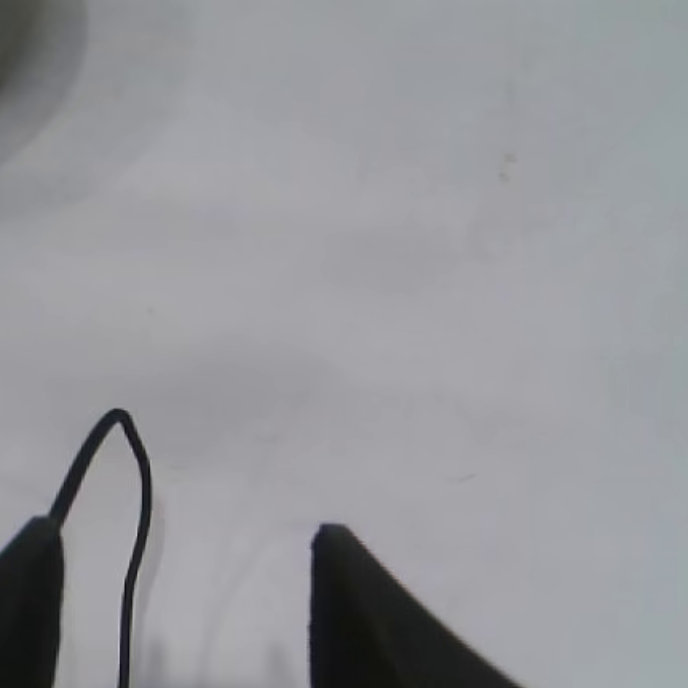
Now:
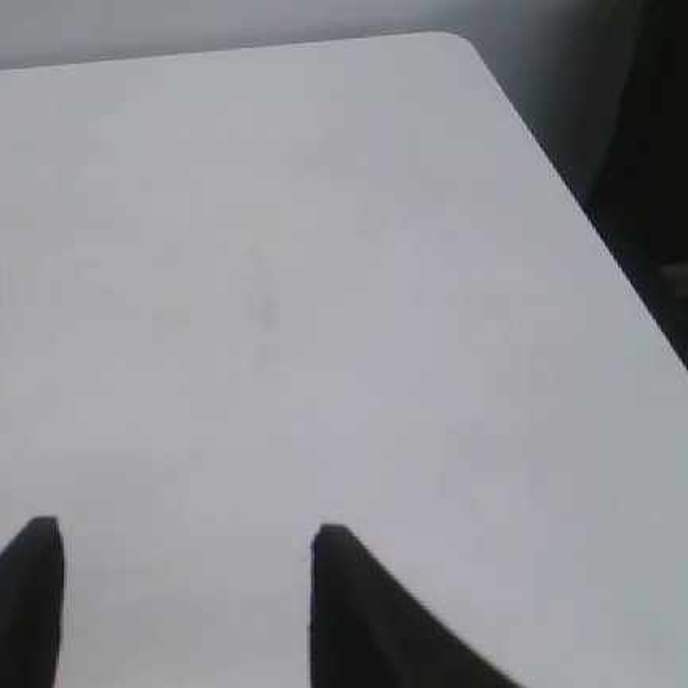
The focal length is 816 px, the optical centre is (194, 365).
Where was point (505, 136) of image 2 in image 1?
out of view
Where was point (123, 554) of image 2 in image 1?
[267, 412]
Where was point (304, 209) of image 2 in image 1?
[578, 44]
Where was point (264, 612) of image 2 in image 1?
[404, 520]
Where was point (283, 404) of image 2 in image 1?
[486, 290]
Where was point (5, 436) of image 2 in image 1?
[167, 242]
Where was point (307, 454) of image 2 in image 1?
[498, 357]
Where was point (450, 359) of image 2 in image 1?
out of view
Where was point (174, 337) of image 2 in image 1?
[380, 173]
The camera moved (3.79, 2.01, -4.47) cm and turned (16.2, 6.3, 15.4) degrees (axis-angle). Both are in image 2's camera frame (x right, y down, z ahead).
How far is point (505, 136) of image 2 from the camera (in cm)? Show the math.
Match in image 1: out of view, so can't triangulate
Depth by eye: about 50.6 cm
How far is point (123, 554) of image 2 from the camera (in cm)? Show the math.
Match in image 1: (267, 412)
Lens distortion: small
Corrected for the turn = (267, 412) rotated by (-16.2, -6.3, -15.4) degrees = (222, 640)
Parallax in x = 222 - 123 = 99 px
Pixels from centre = 222 - 194 = 28 px
Depth = (focal length * move right - pixels from centre * move ahead) / parallax = (816 * 3.79 - 28 * (-4.47)) / 99 = (3092.64 - (-125.16)) / 99 = 3217.8 / 99 = 32.5 cm
